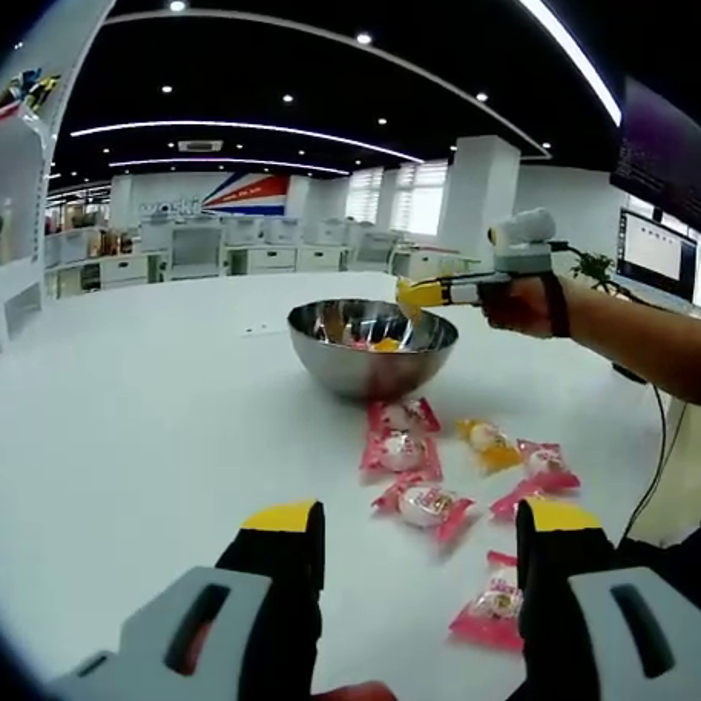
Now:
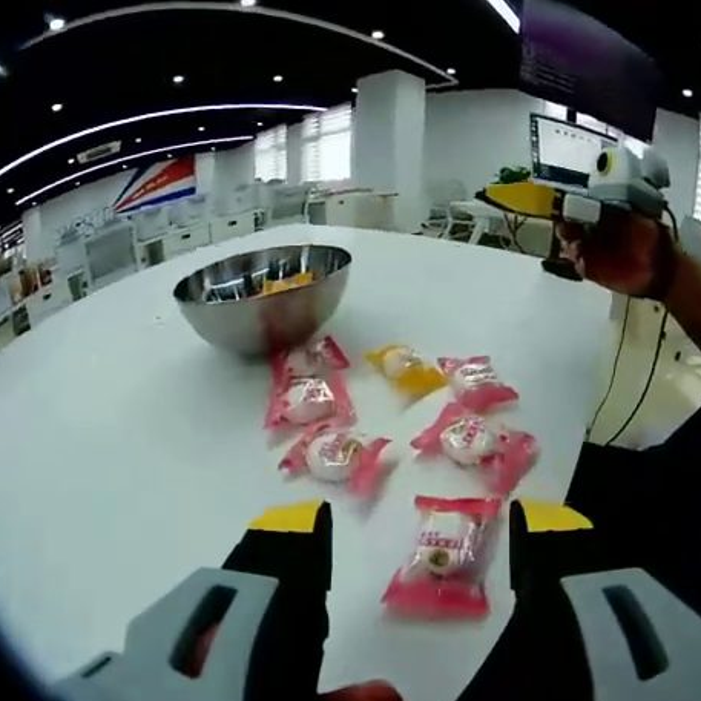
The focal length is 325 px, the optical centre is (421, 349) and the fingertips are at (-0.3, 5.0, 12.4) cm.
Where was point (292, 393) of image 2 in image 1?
[390, 442]
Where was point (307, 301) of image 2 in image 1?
[416, 367]
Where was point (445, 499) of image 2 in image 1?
[514, 557]
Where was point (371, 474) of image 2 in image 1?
[455, 527]
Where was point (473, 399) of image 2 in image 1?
[544, 480]
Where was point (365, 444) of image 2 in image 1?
[454, 500]
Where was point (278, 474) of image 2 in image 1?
[368, 510]
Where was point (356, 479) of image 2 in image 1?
[443, 529]
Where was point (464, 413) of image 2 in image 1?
[535, 490]
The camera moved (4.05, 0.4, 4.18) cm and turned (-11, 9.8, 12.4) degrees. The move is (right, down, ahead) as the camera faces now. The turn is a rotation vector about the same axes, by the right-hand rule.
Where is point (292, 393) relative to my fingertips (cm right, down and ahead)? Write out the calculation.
Same point in image 1: (390, 442)
Lens distortion: too large to triangulate
Depth by eye ≈ 23.7 cm
Right of the camera ≈ -10.1 cm
Down from the camera ≈ 3.4 cm
Offset = (right, down, depth) - fingertips = (-10.1, 3.4, 23.7) - (-0.3, 5.0, 12.4) = (-9.8, -1.6, 11.3) cm
Would closing now pinch that exact spot? no
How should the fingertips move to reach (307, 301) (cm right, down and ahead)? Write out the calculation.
Same point in image 1: (416, 367)
Lens distortion: too large to triangulate
Depth by eye ≈ 26.5 cm
Right of the camera ≈ -9.8 cm
Down from the camera ≈ -4.1 cm
Offset = (right, down, depth) - fingertips = (-9.8, -4.1, 26.5) - (-0.3, 5.0, 12.4) = (-9.5, -9.1, 14.1) cm
Would closing now pinch that exact spot? no
